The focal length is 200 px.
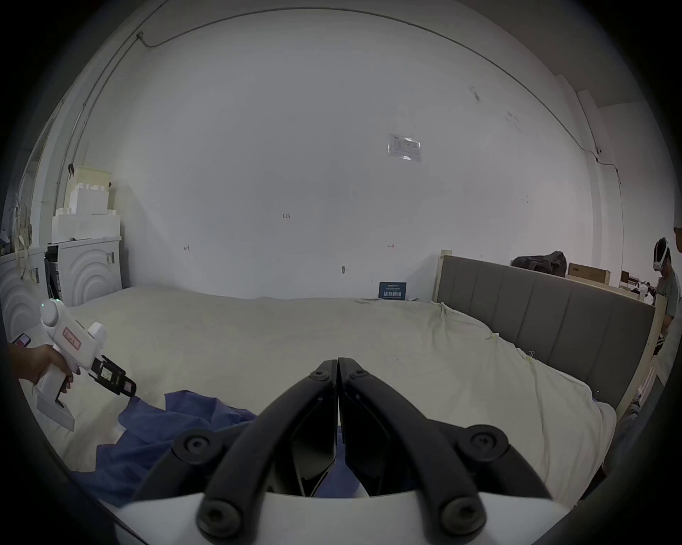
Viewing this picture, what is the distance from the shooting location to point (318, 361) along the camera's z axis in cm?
52.6

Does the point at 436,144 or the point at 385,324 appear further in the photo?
the point at 436,144

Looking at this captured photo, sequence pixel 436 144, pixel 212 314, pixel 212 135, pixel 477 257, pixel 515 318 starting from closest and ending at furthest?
pixel 515 318 → pixel 212 314 → pixel 212 135 → pixel 436 144 → pixel 477 257

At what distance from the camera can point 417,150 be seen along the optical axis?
3.559ft

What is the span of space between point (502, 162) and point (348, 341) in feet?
6.023

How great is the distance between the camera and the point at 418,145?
1.078 meters

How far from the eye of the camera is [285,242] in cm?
108.7

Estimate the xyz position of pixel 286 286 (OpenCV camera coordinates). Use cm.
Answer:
(-31.5, 7.5, 112.6)

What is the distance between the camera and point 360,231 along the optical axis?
1130 millimetres

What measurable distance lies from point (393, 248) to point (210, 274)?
1.115 metres

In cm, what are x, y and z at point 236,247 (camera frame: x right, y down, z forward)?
(-60.1, -14.9, 105.3)

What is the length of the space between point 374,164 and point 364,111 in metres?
0.381

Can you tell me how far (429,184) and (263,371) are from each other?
130.8 cm

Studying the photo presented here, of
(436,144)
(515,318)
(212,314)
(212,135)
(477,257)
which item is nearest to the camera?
(515,318)

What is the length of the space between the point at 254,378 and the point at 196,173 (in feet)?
3.995

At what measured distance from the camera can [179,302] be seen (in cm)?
79.9

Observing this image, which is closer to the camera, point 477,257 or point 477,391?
point 477,391

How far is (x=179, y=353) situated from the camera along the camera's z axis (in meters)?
0.434

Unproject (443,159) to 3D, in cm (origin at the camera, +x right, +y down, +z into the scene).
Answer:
(68.7, -76.7, 111.3)

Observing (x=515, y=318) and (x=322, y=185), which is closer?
(x=515, y=318)

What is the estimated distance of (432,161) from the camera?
1.108 metres

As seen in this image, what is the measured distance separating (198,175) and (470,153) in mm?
1868

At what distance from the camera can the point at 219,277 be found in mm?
1066
